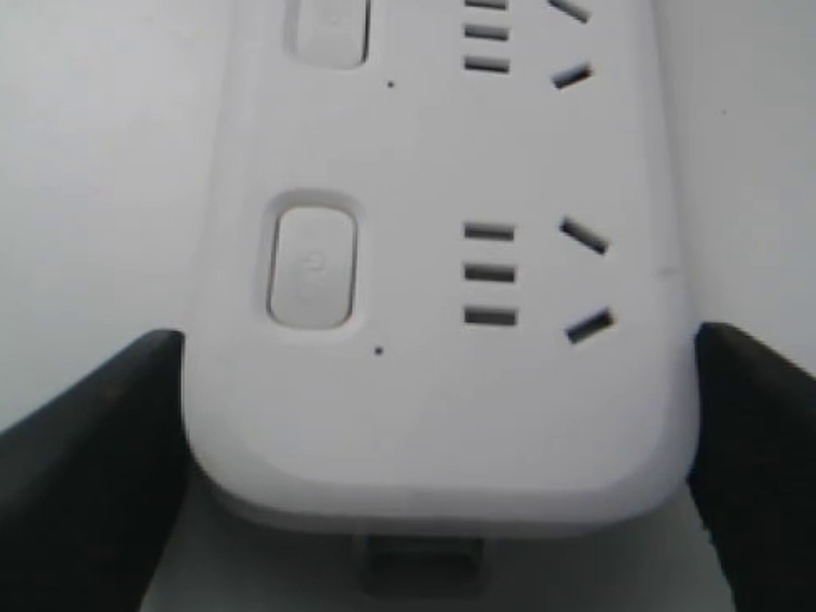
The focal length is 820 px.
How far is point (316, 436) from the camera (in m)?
0.097
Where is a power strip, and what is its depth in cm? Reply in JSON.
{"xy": [439, 343], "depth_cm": 10.3}
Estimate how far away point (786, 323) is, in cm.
15.1
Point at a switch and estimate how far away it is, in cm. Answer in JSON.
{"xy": [318, 235], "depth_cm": 10.8}
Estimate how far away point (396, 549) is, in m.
0.119
